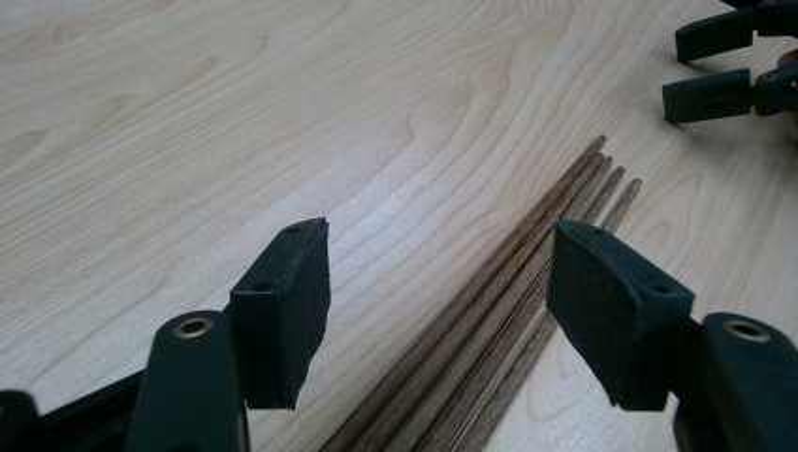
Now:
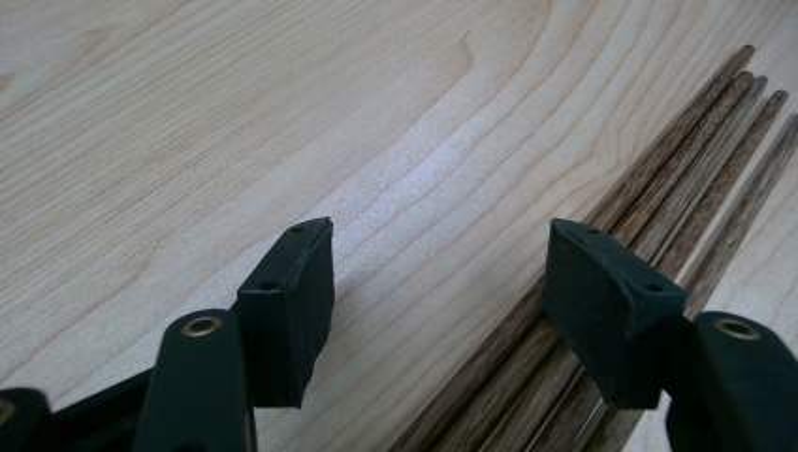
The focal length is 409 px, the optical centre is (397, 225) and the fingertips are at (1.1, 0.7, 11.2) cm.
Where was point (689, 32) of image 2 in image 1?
[565, 123]
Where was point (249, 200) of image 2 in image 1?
[246, 233]
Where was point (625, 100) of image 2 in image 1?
[520, 169]
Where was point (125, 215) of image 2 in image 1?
[146, 243]
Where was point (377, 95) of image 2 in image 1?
[342, 158]
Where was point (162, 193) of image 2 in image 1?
[176, 226]
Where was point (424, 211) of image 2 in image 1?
[377, 244]
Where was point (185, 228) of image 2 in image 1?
[195, 254]
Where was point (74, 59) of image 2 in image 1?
[99, 120]
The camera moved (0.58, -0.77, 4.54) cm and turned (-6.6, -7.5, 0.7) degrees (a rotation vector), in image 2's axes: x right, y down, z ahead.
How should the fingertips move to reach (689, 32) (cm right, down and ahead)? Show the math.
Match in image 1: (565, 123)
Lens distortion: small
Corrected for the turn = (565, 123) rotated by (6.6, 7.5, -0.7) degrees = (638, 60)
Parallax in x = 638 − 689 = -51 px
Pixels from centre = 638 − 397 = 241 px
Depth = (focal length × move right − pixels from centre × move ahead) / parallax = (409 × 0.58 − 241 × 4.54) / (-51) = (237.22 − 1094.14) / (-51) = -856.92 / (-51) = 16.8 cm
Right of the camera ≈ 12.2 cm
Down from the camera ≈ -8.0 cm
From the fingertips = (right, down, depth) − fingertips = (12.2, -8.0, 16.8) − (1.1, 0.7, 11.2) = (11.1, -8.7, 5.6) cm
If I closed now, would that point be between the fingertips? no
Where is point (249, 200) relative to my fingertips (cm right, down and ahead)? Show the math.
Match in image 1: (246, 233)
Lens distortion: small
Corrected for the turn = (246, 233) rotated by (6.6, 7.5, -0.7) degrees = (304, 188)
Parallax in x = 304 − 249 = 55 px
Pixels from centre = 304 − 397 = -93 px
Depth = (focal length × move right − pixels from centre × move ahead) / parallax = (409 × 0.58 − (-93) × 4.54) / 55 = (237.22 − (-422.22)) / 55 = 659.44 / 55 = 12.0 cm
Right of the camera = (x − centre x) × depth / focal length = (249 − 397) × 12.0 / 409 = -4.3 cm
Down from the camera = (y − centre y) × depth / focal length = (200 − 225) × 12.0 / 409 = -0.7 cm
From the fingertips = (right, down, depth) − fingertips = (-4.3, -0.7, 12.0) − (1.1, 0.7, 11.2) = (-5.4, -1.4, 0.8) cm
If I closed now, would that point be between the fingertips? no
